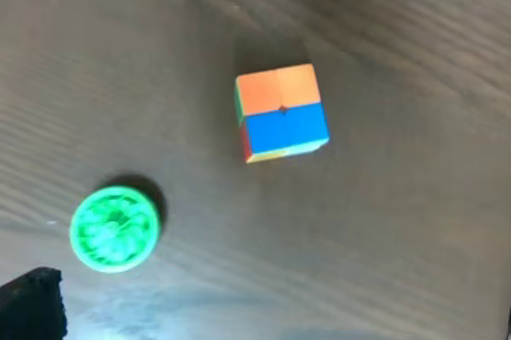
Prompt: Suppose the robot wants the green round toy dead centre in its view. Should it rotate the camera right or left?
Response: left

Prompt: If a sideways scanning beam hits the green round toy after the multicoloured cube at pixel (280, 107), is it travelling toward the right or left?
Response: left

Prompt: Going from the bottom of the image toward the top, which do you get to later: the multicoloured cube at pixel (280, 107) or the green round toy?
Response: the multicoloured cube

